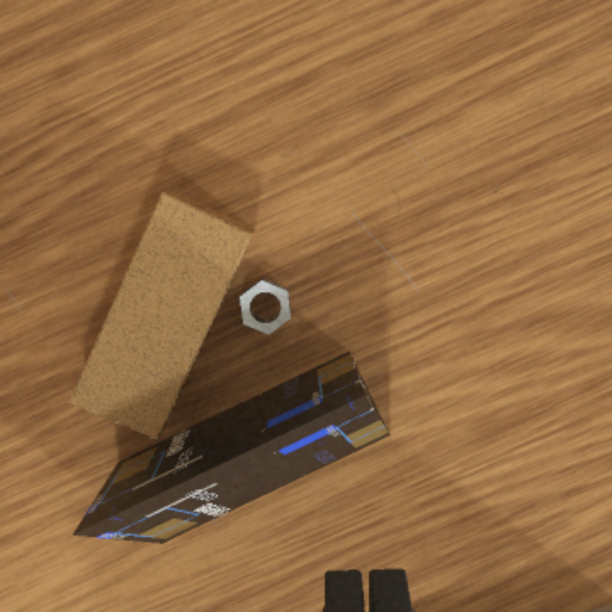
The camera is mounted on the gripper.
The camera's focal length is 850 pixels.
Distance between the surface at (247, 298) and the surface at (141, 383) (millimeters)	53 mm
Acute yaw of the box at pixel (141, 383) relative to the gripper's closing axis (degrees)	63 deg
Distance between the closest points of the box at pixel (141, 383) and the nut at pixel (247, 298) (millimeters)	6 mm
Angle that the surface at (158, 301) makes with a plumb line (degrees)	90 deg
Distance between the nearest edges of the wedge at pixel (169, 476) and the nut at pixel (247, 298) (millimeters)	22 mm
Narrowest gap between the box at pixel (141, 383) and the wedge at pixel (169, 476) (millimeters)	7 mm
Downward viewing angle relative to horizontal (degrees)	82 deg
